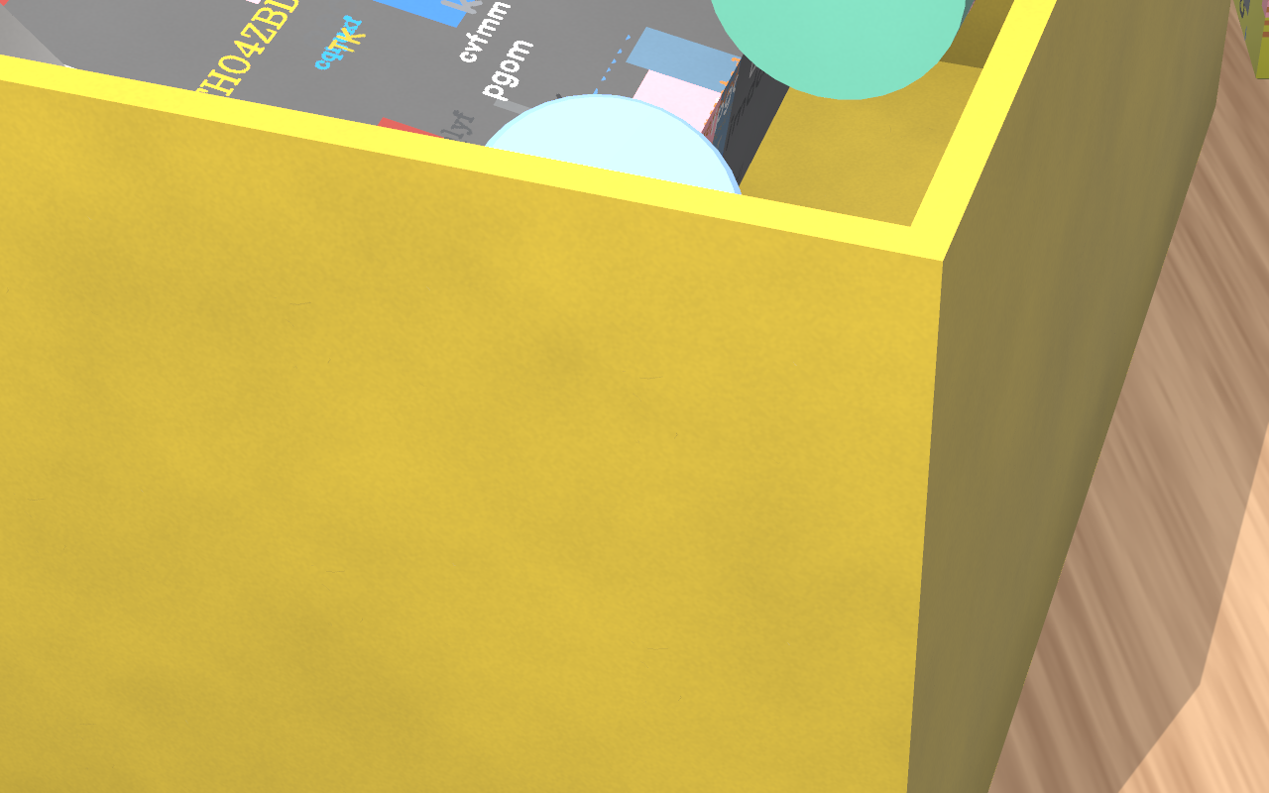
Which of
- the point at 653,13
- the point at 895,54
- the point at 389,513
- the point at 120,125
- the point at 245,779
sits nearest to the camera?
the point at 120,125

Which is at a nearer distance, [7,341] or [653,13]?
[7,341]

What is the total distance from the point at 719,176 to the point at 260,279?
0.092m

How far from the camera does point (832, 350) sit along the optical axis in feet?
1.079

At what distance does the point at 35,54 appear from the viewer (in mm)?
423

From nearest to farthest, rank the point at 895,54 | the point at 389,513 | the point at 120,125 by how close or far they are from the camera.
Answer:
1. the point at 120,125
2. the point at 389,513
3. the point at 895,54

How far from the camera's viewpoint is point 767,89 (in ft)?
1.823

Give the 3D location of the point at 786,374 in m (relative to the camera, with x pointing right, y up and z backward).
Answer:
(0.019, 0.003, -0.334)

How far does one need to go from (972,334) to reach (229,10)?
0.204m

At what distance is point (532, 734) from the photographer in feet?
1.300

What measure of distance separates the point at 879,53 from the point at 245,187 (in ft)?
0.553

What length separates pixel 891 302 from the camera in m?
0.321

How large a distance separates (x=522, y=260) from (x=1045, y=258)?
0.328ft

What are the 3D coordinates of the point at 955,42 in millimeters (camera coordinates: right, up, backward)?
(79, 87, -646)

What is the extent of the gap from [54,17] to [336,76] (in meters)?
0.054

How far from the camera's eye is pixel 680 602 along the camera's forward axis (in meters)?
0.367

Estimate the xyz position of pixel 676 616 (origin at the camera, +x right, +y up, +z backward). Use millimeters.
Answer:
(6, -31, -369)

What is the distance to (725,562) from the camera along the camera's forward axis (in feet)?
1.178

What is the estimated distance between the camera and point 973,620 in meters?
0.406

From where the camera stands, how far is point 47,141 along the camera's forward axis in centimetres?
35.3

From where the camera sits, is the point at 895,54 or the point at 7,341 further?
the point at 895,54

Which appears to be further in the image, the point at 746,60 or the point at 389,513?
the point at 746,60

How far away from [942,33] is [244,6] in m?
0.132
